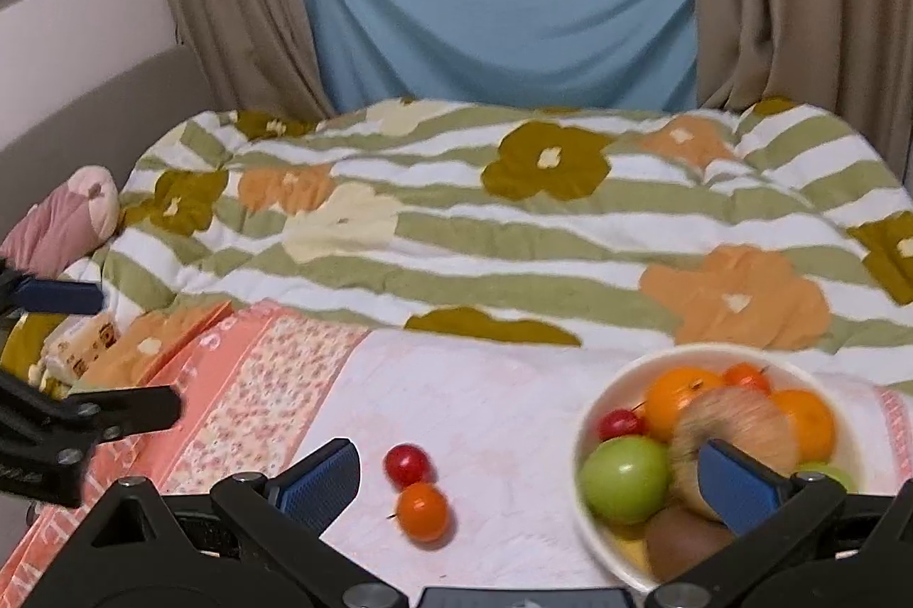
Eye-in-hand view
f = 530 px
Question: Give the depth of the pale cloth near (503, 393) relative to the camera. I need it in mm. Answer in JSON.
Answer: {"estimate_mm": 399}

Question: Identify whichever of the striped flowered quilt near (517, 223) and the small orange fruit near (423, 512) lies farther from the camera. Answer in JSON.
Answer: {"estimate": "striped flowered quilt"}

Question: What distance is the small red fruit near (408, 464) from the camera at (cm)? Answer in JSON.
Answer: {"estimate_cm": 33.2}

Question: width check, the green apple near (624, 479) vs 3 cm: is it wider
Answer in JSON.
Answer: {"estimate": true}

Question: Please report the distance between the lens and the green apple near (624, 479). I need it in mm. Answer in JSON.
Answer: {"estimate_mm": 280}

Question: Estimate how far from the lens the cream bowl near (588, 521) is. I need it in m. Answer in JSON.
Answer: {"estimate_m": 0.279}

